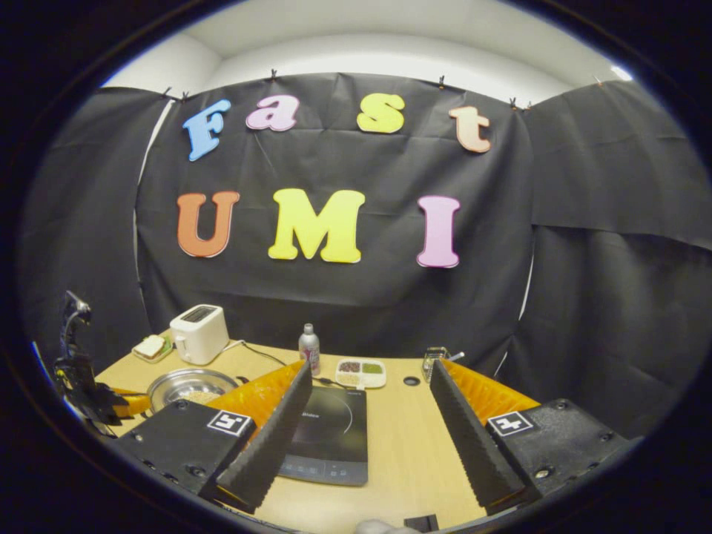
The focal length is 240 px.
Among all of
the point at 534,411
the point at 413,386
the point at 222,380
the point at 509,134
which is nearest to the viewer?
the point at 534,411

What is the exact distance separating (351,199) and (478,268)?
0.56 metres

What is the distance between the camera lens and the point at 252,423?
6.7cm

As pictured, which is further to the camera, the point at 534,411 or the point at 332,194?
the point at 332,194

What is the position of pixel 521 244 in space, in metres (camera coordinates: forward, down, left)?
(0.768, -0.105, -0.640)

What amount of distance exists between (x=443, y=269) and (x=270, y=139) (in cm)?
93.9

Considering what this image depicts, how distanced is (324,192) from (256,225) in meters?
0.30

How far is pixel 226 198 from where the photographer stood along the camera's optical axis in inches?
33.58

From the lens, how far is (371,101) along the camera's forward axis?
0.83m

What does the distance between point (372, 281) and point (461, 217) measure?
0.43 m

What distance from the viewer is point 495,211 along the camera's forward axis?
0.80m

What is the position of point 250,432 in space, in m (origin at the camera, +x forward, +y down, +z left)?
(0.062, 0.068, 0.041)

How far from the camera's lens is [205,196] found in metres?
0.85

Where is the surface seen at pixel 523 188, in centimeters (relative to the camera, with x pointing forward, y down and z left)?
(76.4, -37.6, -68.7)

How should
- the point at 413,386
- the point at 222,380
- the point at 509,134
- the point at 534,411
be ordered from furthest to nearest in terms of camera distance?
the point at 509,134, the point at 413,386, the point at 222,380, the point at 534,411

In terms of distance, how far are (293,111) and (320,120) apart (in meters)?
0.15

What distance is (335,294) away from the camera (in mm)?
896

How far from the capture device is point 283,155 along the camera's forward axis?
84.9cm

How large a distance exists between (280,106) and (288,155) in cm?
33.7

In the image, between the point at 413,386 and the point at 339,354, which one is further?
the point at 339,354

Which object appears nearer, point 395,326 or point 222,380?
point 222,380

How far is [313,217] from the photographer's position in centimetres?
87.3

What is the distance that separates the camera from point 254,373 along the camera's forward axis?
64.9 centimetres
